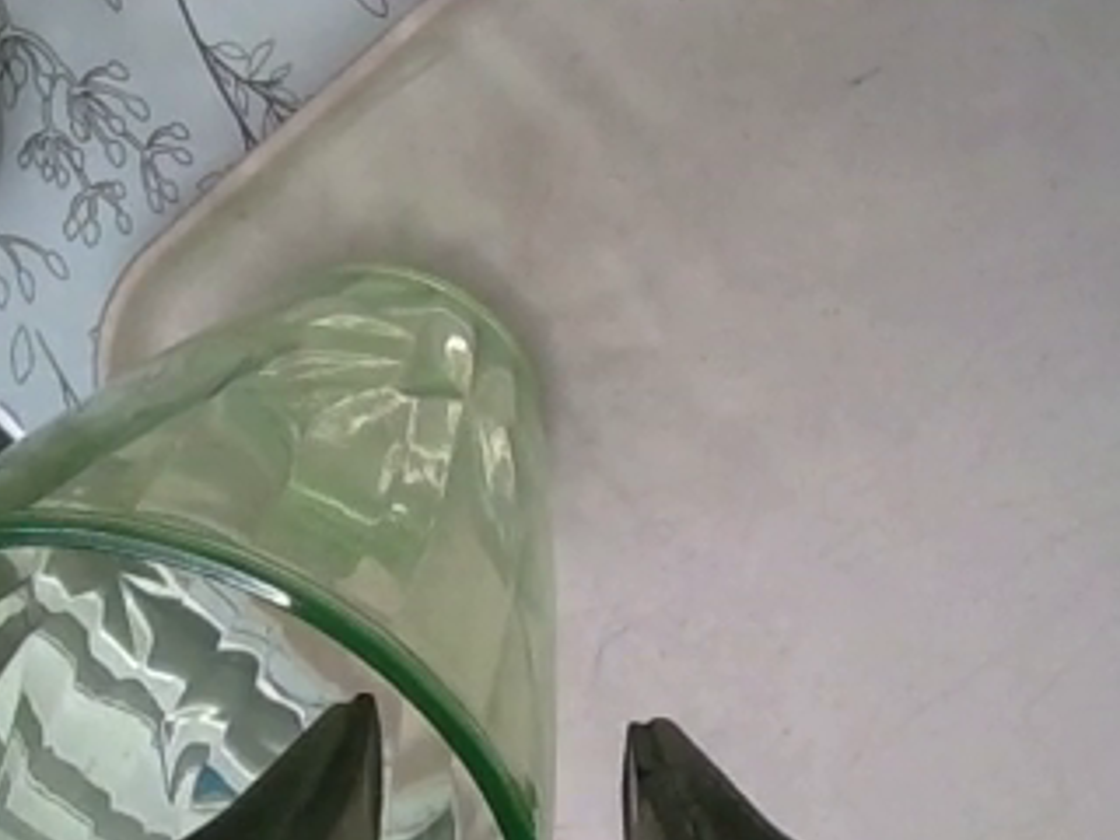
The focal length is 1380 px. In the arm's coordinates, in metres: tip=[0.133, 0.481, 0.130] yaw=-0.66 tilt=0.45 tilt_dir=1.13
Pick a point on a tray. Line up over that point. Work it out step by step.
Tray: at (1072, 362)
Spot straight below the gripper: (574, 414)
Gap right in the picture: about 0.086 m
Gap up in the picture: about 0.013 m
Picture right, in the arm's axes = (cos(yaw), sin(yaw)) = (cos(-0.66), sin(-0.66)) = (0.790, -0.613)
Picture up, in the arm's axes = (-sin(yaw), cos(yaw)) = (0.613, 0.790)
Move = gap right * picture right + gap up * picture up = 0.086 * (0.790, -0.613) + 0.013 * (0.613, 0.790) = (0.076, -0.042) m
New position = tip + move = (0.133, 0.481) + (0.076, -0.042) = (0.209, 0.439) m
Distance to move = sqrt(0.076^2 + (-0.042)^2) = 0.087 m
Lined up already (within 0.02 m)? 0.087 >= 0.02, so no
